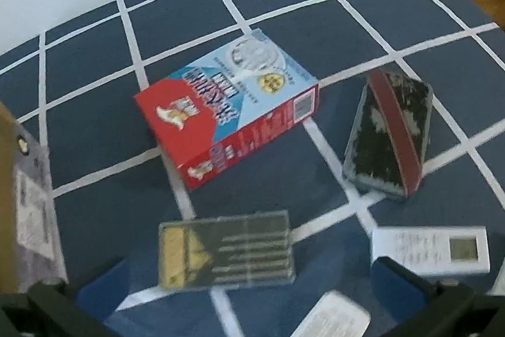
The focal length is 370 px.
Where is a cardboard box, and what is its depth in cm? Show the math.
Position in the image: (226, 104)
Endpoints: (160, 144), (294, 60)
Span in the image = √((294 - 160)² + (144 - 60)²) = 158 px
Physical span ≈ 16.3 cm
Distance from the camera = focal length × physical span / span in the image = 370 × 16.3 / 158 = 38.2 cm
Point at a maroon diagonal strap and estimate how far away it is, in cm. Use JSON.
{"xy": [399, 133], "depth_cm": 35.4}
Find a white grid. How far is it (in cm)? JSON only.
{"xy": [355, 205], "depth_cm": 34.8}
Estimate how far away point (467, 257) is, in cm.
29.1
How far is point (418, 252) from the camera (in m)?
0.299
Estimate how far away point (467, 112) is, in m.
0.385
